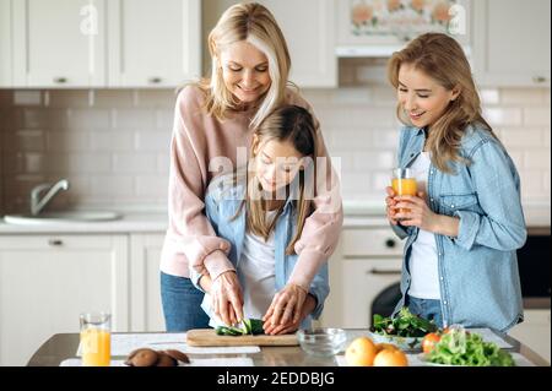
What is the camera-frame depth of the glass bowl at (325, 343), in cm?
365.2
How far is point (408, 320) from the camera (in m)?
3.774
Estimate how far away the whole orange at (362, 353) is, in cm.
352.6
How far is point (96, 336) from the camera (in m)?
3.527
